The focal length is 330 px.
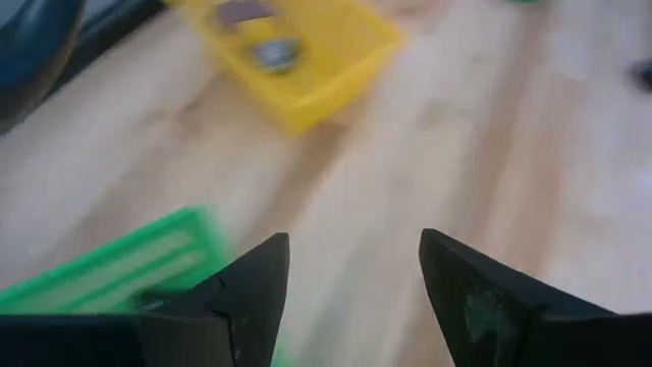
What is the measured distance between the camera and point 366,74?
27.0 centimetres

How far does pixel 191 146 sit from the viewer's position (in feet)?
0.845

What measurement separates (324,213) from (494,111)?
0.625 ft

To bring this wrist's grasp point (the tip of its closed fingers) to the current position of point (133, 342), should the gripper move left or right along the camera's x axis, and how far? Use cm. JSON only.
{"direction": "left", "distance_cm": 3.1}

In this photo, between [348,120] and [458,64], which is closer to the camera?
[348,120]

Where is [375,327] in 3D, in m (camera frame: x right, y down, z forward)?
(0.030, 0.090, 0.211)

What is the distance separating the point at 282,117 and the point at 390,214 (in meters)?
0.107

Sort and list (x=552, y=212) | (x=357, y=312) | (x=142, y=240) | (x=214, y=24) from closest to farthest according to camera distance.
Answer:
(x=142, y=240), (x=357, y=312), (x=214, y=24), (x=552, y=212)

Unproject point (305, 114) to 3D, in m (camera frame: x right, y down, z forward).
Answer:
(-0.017, -0.053, 0.245)

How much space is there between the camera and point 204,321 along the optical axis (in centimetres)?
4.9

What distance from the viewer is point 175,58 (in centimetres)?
29.6

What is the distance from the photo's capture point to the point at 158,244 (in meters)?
0.177

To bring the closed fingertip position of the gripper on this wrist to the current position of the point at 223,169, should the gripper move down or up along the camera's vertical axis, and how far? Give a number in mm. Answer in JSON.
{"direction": "up", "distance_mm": 32}

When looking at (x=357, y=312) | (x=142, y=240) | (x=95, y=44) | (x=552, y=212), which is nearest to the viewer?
(x=142, y=240)

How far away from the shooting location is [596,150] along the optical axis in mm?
294

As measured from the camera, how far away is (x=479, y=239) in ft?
0.804

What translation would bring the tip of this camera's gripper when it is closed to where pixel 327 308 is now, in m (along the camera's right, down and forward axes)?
(-0.011, 0.060, 0.104)

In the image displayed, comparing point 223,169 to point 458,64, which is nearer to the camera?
point 223,169

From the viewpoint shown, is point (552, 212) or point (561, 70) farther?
point (561, 70)

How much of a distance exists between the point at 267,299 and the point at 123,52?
0.311m

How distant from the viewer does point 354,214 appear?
0.803 ft

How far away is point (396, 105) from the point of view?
296mm

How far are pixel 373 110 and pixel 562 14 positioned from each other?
0.938 ft

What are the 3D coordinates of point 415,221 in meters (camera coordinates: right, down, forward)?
(0.065, 0.026, 0.247)

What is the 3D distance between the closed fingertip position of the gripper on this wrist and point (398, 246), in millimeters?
136

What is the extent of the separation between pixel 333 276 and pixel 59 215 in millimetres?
192

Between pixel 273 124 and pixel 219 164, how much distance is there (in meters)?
0.055
